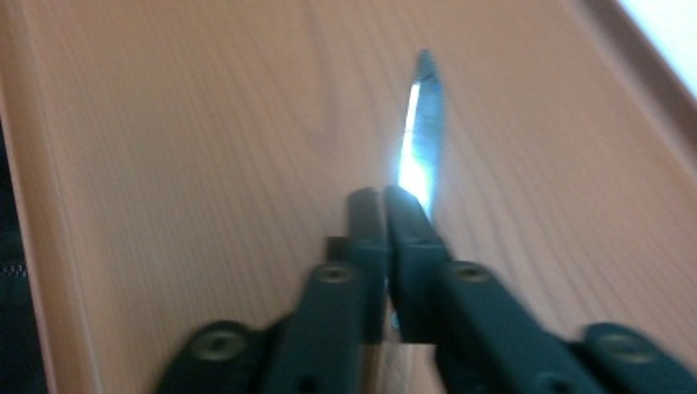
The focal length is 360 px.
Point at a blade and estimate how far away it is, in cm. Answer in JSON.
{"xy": [421, 140], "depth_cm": 15.1}
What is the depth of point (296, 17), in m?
0.171
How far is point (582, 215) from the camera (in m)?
0.141
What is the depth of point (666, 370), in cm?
5.1
